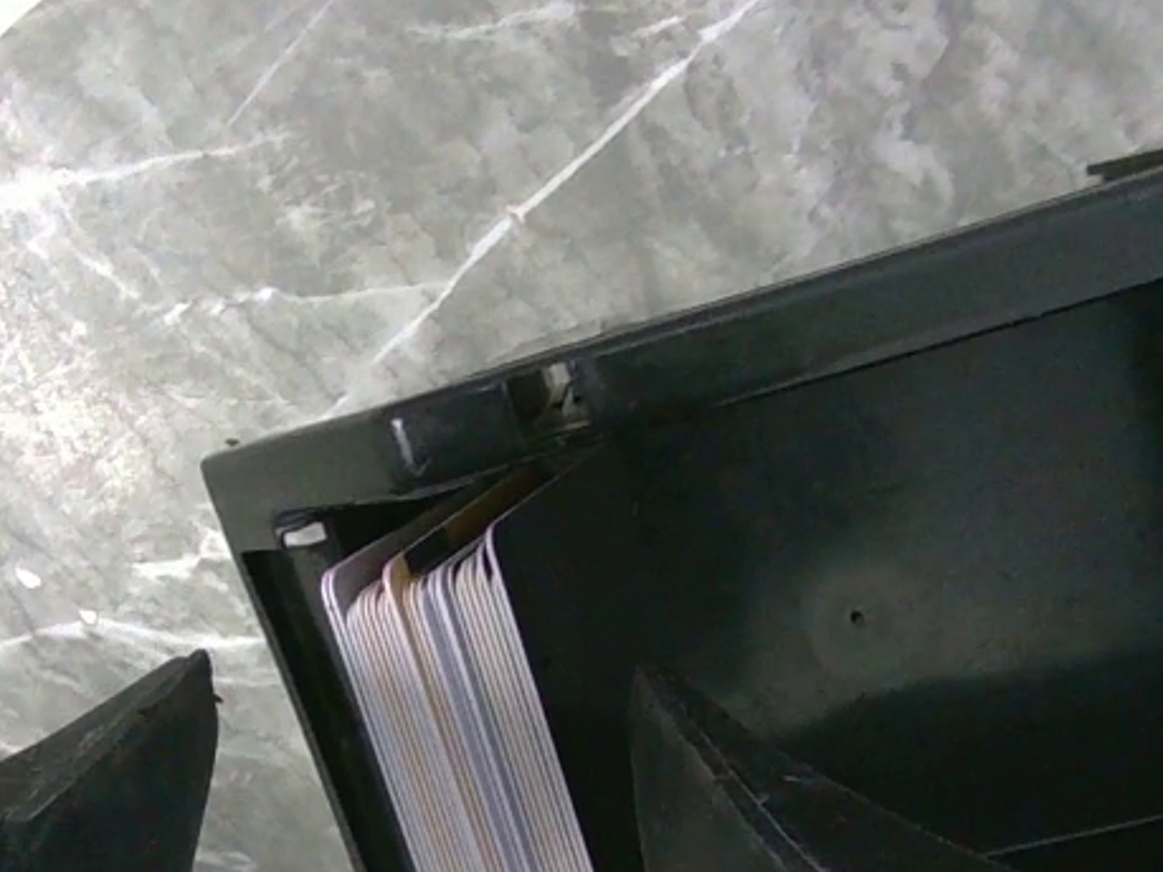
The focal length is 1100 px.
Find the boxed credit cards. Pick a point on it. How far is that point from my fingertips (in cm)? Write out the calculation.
Where the fingertips would meet: at (415, 686), depth: about 14.9 cm
Boxed credit cards: at (480, 832), depth: about 14.5 cm
Forward = object depth - fingertip depth = 14.5 - 14.9 = -0.4 cm
Right of the fingertips: about 0.9 cm
Down from the fingertips: about 1.9 cm
Straight-line distance = sqrt(forward^2 + right^2 + down^2) = sqrt((-0.4)^2 + 0.9^2 + 1.9^2) = 2.1 cm
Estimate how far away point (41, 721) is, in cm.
21.3
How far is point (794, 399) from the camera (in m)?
0.181
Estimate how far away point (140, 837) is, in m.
0.113
